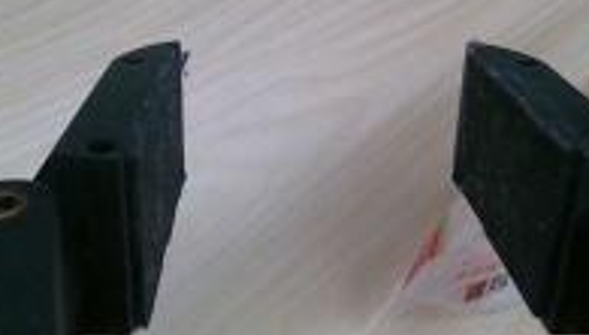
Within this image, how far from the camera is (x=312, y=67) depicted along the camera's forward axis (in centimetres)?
28.8

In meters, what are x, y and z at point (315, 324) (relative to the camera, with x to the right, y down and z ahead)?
(0.007, 0.054, 0.234)

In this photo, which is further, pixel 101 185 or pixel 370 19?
pixel 370 19

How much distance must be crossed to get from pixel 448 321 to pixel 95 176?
0.19 m

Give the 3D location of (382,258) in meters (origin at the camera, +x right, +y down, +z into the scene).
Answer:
(0.033, 0.033, 0.252)

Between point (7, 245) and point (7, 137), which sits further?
point (7, 137)

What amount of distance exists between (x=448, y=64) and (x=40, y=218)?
0.854 ft

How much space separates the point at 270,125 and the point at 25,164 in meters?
0.10

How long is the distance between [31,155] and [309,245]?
10.8 cm

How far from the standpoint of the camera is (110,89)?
0.09 meters

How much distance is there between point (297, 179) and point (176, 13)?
3.73 inches

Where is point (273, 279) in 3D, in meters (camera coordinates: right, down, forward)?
(-0.008, 0.039, 0.239)

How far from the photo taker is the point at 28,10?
0.891ft

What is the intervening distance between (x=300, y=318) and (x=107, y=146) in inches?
6.50

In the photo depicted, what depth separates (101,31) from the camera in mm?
274

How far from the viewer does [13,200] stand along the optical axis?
7.5 cm

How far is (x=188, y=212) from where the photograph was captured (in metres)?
0.24

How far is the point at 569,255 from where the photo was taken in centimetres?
8.3

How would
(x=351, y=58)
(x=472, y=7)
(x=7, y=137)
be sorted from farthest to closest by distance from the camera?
(x=472, y=7), (x=351, y=58), (x=7, y=137)

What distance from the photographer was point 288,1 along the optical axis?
304mm

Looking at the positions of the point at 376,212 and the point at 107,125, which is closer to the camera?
the point at 107,125

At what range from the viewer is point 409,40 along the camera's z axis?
1.011 ft

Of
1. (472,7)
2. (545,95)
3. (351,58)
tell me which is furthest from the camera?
(472,7)
